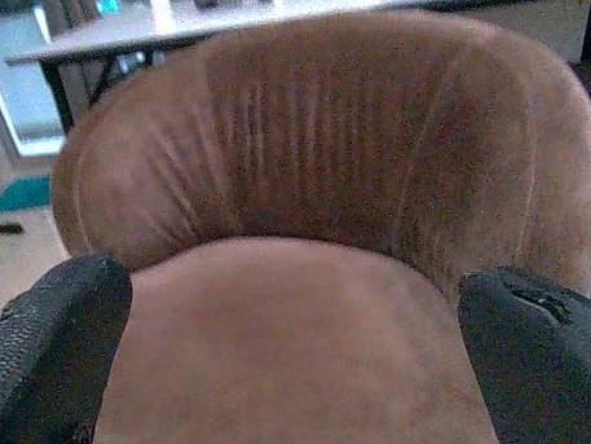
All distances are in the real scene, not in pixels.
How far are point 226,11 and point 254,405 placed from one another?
92.0 centimetres

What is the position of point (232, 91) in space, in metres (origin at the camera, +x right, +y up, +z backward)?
(-0.112, 0.229, -0.931)

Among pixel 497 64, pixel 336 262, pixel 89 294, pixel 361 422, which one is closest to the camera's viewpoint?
pixel 89 294

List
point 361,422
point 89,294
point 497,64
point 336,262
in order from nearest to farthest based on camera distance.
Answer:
point 89,294, point 361,422, point 497,64, point 336,262

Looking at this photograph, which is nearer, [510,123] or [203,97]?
[510,123]

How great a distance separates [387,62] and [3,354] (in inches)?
32.82

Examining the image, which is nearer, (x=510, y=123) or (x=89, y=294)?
(x=89, y=294)

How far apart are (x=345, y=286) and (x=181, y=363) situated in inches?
10.83

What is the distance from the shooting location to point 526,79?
0.685m

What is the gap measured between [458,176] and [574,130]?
0.477 feet

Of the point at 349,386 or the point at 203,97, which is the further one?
the point at 203,97

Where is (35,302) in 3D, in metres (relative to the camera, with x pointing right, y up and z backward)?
(-0.040, -0.012, -0.077)

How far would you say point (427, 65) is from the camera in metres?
0.796

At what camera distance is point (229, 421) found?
0.599 metres

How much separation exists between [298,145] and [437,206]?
26.6 cm

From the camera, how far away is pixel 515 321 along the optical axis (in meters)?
0.084

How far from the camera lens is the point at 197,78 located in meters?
0.943

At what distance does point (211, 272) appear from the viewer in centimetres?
87.7

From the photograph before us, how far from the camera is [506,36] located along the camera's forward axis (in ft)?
2.492

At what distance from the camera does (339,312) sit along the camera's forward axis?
749 millimetres

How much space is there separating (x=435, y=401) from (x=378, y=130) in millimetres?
416

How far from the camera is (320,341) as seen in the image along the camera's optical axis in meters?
0.694

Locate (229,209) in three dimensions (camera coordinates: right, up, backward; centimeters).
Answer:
(-12.3, 2.3, -97.4)
